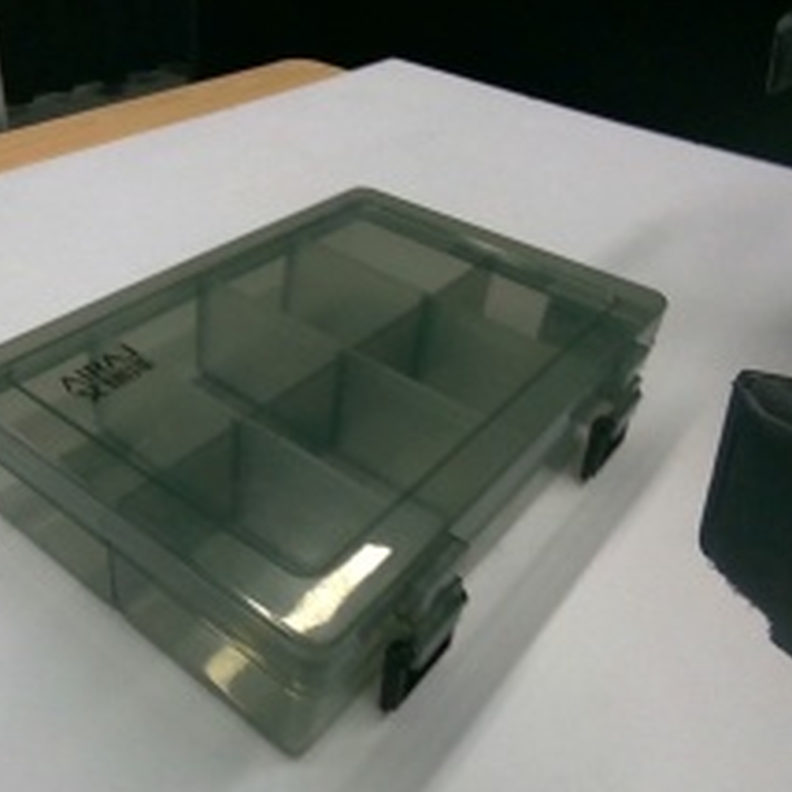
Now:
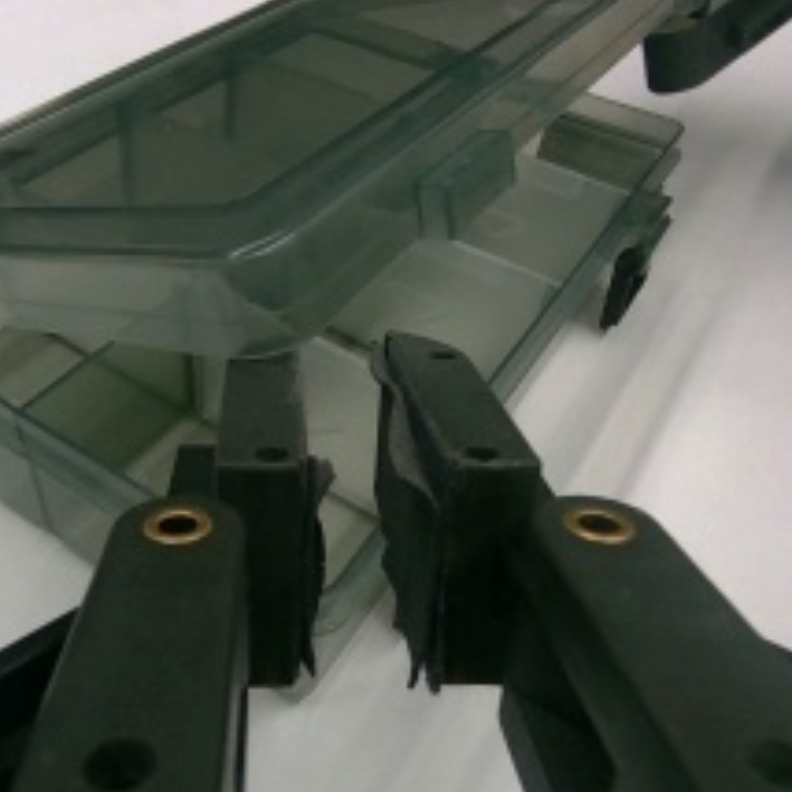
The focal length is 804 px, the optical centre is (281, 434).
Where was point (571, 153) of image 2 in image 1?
[566, 329]
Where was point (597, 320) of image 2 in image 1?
[579, 469]
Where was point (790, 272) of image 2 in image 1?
hidden
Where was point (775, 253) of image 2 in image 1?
hidden
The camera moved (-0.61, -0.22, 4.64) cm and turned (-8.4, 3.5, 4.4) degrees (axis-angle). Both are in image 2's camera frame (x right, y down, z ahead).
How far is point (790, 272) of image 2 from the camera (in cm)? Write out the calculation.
Match in image 1: hidden, so can't triangulate
Depth ≈ 25.5 cm
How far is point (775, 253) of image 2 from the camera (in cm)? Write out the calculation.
Match in image 1: hidden, so can't triangulate
Depth ≈ 26.1 cm
